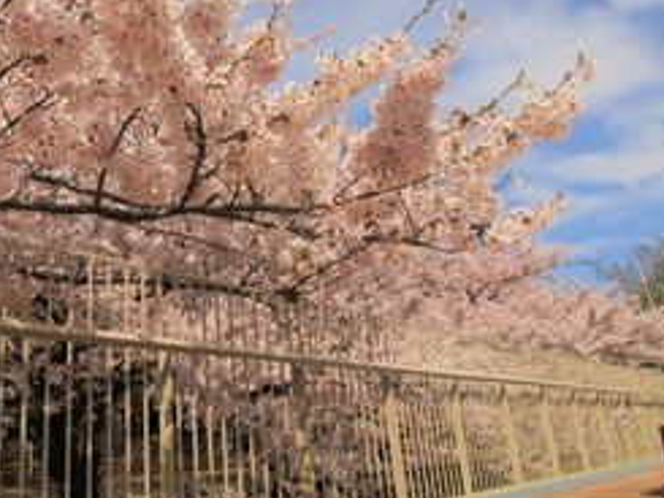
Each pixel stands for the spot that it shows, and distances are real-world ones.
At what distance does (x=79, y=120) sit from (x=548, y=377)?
10306mm

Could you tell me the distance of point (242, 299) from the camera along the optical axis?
7043 mm

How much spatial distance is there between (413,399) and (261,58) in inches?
172

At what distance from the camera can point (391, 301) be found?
16675 millimetres

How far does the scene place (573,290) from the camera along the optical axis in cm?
3778

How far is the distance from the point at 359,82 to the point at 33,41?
299 cm

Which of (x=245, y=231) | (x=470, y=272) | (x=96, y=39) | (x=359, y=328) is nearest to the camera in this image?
(x=96, y=39)

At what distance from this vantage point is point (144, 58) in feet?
14.2

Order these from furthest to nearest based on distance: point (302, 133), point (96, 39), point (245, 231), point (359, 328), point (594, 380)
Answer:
1. point (594, 380)
2. point (245, 231)
3. point (359, 328)
4. point (302, 133)
5. point (96, 39)

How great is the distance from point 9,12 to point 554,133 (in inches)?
198

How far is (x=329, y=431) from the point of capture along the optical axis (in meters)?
8.08

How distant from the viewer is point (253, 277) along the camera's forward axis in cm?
993

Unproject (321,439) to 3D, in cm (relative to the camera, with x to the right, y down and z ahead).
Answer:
(-16, 179, 805)

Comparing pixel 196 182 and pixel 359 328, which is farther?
pixel 359 328

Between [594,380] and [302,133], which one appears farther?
[594,380]

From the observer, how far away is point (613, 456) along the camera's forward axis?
15.8 m

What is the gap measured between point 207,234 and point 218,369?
3554 mm

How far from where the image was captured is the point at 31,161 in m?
6.15

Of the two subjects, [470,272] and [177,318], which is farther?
[470,272]

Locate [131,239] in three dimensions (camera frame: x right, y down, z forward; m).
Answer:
(-2.35, -0.10, 9.25)

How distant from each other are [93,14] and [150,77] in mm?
559

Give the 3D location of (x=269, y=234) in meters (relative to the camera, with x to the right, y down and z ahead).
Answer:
(-0.70, -0.17, 8.89)

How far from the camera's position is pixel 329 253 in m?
9.40
